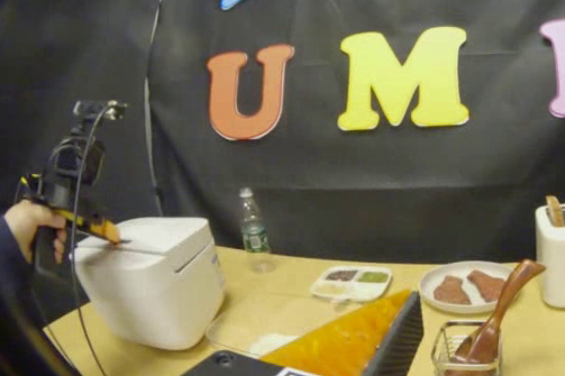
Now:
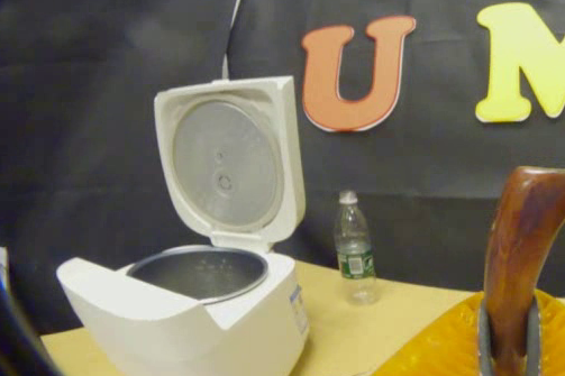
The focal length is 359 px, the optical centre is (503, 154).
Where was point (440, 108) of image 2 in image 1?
[313, 119]
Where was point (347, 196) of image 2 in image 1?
[245, 191]
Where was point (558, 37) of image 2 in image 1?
[401, 61]
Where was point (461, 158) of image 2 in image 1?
[329, 159]
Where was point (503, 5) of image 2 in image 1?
[361, 34]
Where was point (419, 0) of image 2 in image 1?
[297, 29]
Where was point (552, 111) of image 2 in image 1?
[394, 121]
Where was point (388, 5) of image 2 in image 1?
[273, 33]
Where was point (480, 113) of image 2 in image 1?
[341, 124]
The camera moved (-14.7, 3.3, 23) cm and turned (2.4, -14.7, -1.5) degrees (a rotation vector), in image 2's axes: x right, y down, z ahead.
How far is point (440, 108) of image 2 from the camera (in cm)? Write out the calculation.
In image 1: (313, 119)
Lens distortion: too large to triangulate
Depth ~ 74.3 cm
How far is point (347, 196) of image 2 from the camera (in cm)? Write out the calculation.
In image 1: (245, 191)
Lens distortion: too large to triangulate
Depth ~ 52.9 cm
